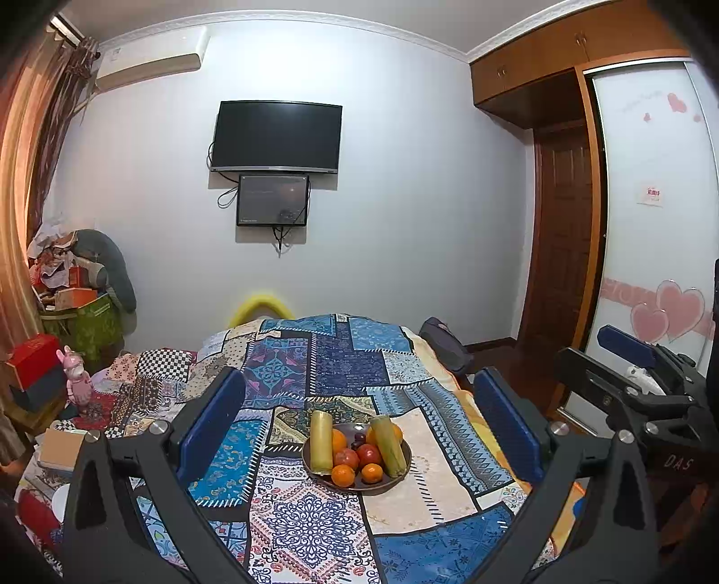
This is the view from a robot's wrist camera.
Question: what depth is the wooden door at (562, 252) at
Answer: I'd say 174.1 centimetres.

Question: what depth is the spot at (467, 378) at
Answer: I'd say 173.4 centimetres.

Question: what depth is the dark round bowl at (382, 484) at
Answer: I'd say 34.9 centimetres.

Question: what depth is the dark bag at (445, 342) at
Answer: I'd say 177.3 centimetres.

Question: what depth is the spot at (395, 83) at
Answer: I'd say 148.7 centimetres.

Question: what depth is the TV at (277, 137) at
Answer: I'd say 131.3 centimetres.

